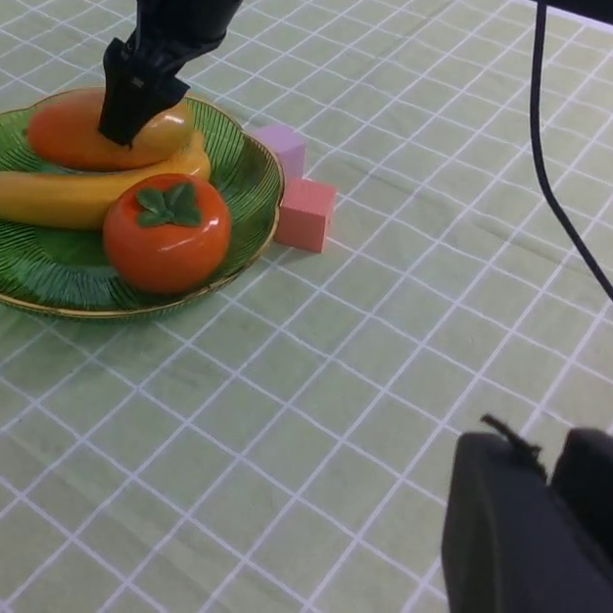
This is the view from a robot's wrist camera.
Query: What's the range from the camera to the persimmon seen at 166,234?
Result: 0.587 metres
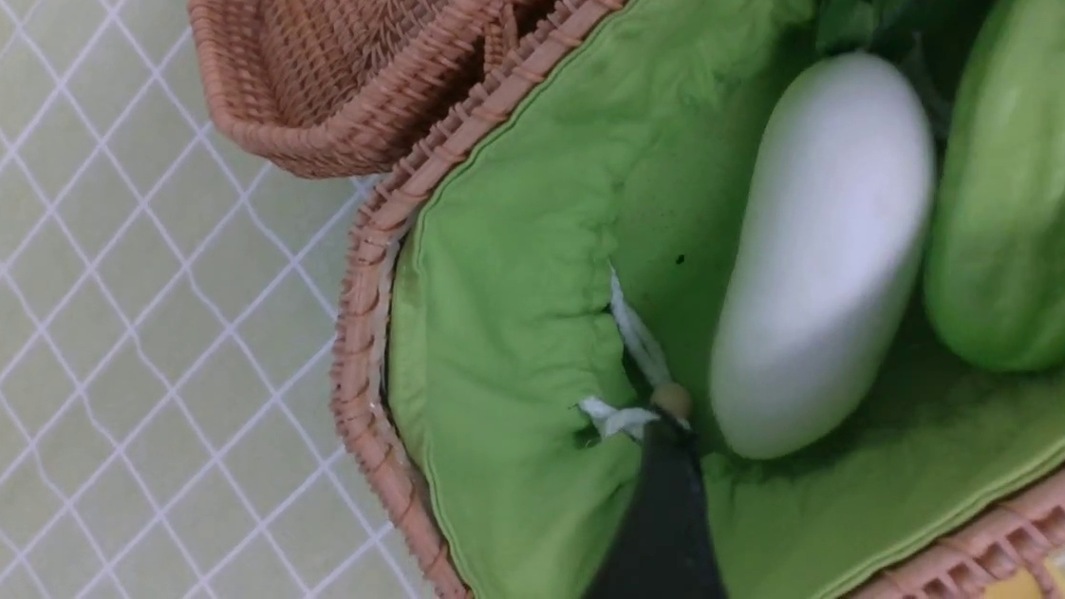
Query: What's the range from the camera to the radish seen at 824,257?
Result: 0.241 metres
